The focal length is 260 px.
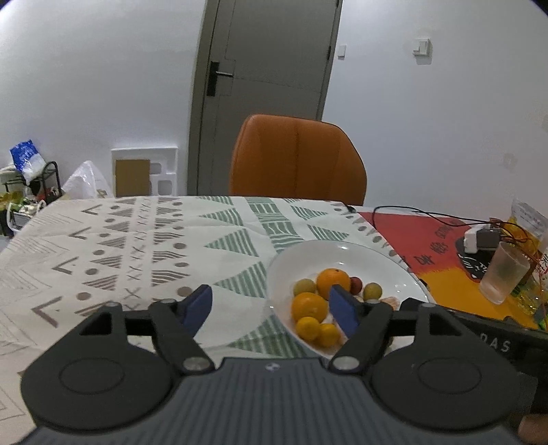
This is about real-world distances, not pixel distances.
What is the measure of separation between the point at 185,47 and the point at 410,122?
1326mm

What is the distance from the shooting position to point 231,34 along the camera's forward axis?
1222mm

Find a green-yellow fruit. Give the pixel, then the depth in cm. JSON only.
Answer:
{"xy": [305, 285], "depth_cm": 28.5}

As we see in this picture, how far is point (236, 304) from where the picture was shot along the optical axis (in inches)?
10.90

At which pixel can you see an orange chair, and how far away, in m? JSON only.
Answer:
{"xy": [296, 161], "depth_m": 0.804}

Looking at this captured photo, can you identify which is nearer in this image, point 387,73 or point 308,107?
point 387,73

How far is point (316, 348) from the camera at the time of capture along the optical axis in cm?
22.3

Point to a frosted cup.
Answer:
(503, 277)

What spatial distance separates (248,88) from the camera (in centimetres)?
144.2

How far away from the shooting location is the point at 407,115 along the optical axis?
936 millimetres

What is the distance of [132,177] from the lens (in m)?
1.459

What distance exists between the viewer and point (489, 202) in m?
0.614

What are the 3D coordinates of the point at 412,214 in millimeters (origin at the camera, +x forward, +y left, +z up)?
(637, -395, 41)

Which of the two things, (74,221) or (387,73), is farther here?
(387,73)

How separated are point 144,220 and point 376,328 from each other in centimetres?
40.3

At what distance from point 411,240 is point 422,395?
1.748 ft

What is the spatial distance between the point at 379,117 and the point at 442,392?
1331mm

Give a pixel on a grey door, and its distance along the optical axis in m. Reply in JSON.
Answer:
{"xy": [264, 86], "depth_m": 1.461}

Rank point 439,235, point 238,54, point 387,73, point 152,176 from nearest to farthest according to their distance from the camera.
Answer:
point 439,235 < point 387,73 < point 238,54 < point 152,176

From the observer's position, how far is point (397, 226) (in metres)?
0.548

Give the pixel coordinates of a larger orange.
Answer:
[333,281]

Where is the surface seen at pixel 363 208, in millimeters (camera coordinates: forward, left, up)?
(603, -226, 50)
